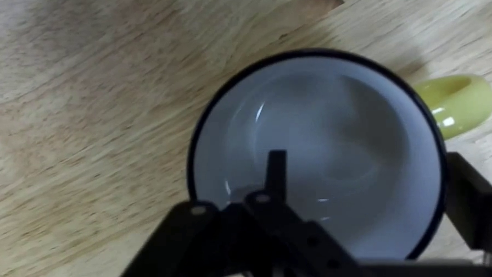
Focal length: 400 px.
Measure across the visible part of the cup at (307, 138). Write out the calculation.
Actual span ≈ 9.0 cm
Edge pixels: (210, 103), (443, 188)
Span in pixels = √((443 − 210)² + (188 − 103)²) = 248 px
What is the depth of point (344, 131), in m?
0.215
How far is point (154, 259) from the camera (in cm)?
9.5
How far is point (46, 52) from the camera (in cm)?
23.6
